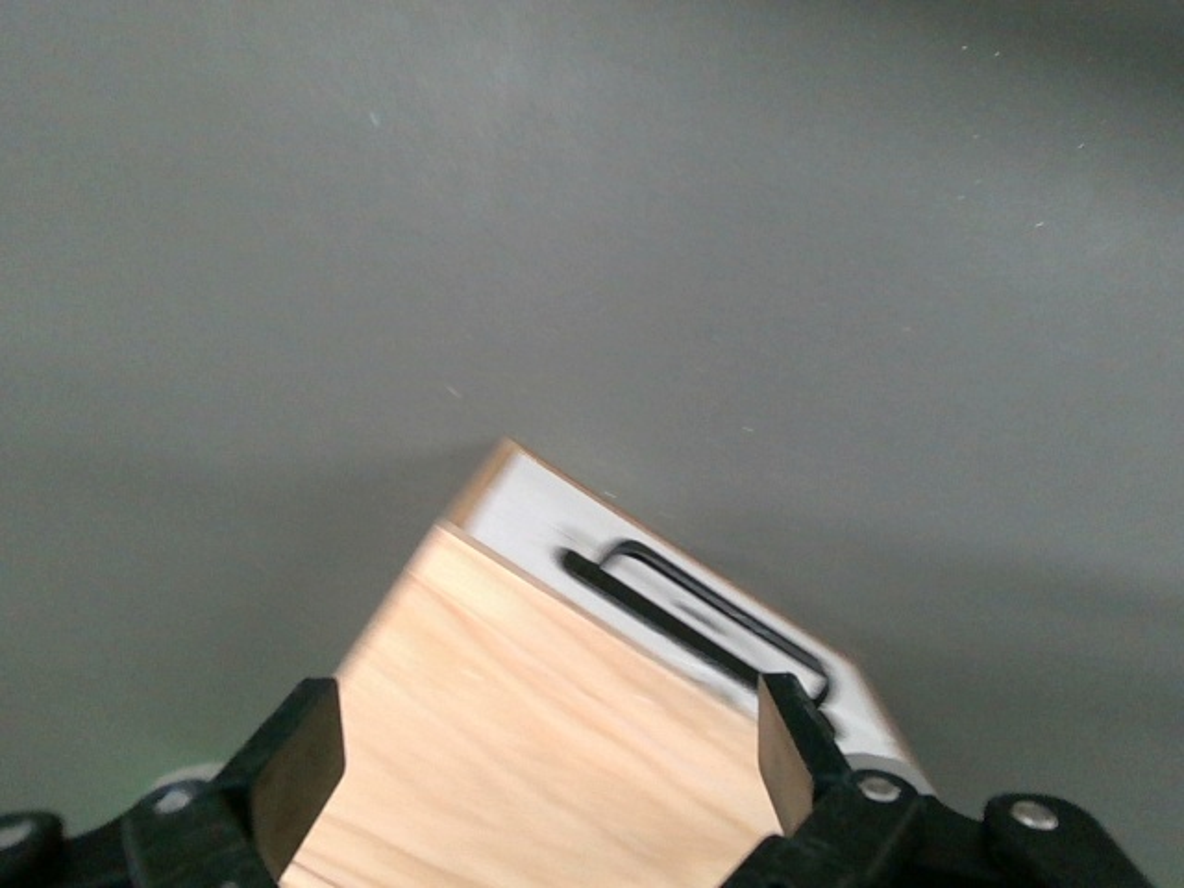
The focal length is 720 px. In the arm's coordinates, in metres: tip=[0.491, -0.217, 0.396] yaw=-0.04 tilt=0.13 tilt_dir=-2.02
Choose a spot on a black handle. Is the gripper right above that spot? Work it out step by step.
Black handle: at (589, 572)
Going straight down, the gripper lands at: (610, 426)
Gap right in the picture ≈ -0.008 m
Gap up in the picture ≈ -0.058 m
Picture right, in the arm's axes = (cos(yaw), sin(yaw)) = (cos(-0.04), sin(-0.04)) = (0.999, -0.040)
Picture up, in the arm's axes = (-sin(yaw), cos(yaw)) = (0.040, 0.999)
Move = gap right × picture right + gap up × picture up = -0.008 × (0.999, -0.040) + (-0.058) × (0.040, 0.999) = (-0.010, -0.058) m
Target = tip + move = (0.491, -0.217) + (-0.010, -0.058) = (0.481, -0.275) m
Length of the move = √((-0.010)² + (-0.058)²) = 0.059 m
Lined up (within 0.02 m)? 0.059 ≥ 0.02, so no
